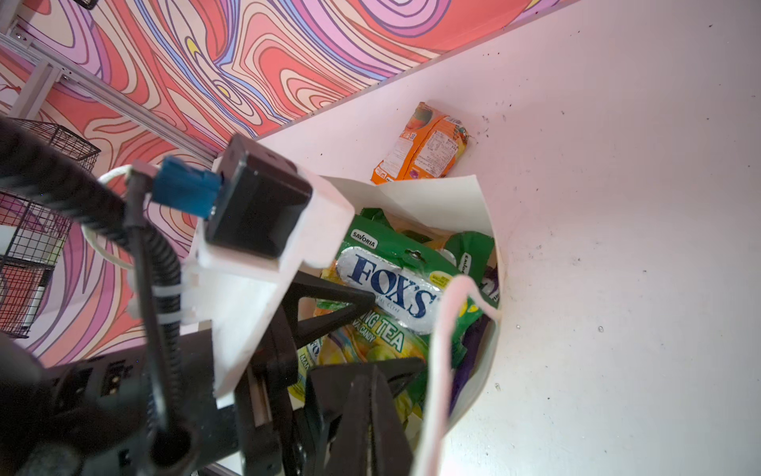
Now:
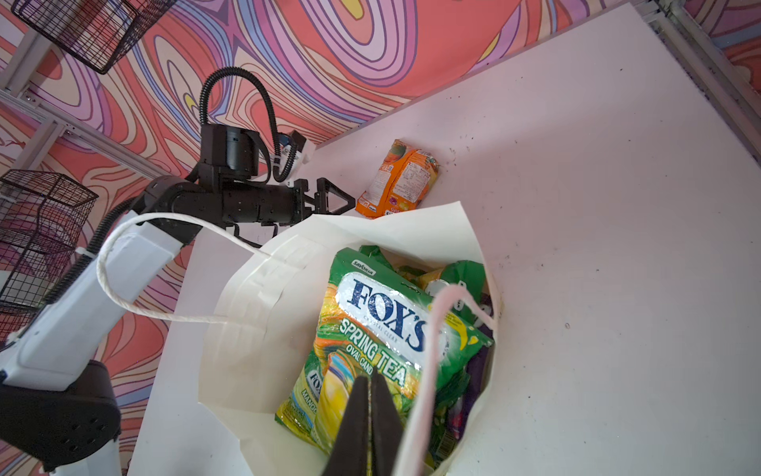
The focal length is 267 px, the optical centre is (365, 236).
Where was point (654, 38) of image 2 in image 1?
out of view
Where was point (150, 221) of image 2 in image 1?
moved
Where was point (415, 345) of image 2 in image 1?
moved
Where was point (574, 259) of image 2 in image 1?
[618, 256]
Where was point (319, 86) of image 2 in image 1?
[336, 34]
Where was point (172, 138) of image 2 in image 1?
[175, 88]
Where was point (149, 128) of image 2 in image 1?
[150, 76]
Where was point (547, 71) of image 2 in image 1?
[612, 24]
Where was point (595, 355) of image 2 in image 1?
[630, 363]
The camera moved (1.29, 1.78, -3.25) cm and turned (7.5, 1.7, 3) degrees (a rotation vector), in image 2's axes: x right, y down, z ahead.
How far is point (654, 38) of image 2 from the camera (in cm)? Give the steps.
Same point in image 1: out of view, so can't triangulate
Depth ≈ 38.7 cm
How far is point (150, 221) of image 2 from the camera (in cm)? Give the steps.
Same point in image 1: it moved, so can't triangulate
Depth ≈ 29.8 cm
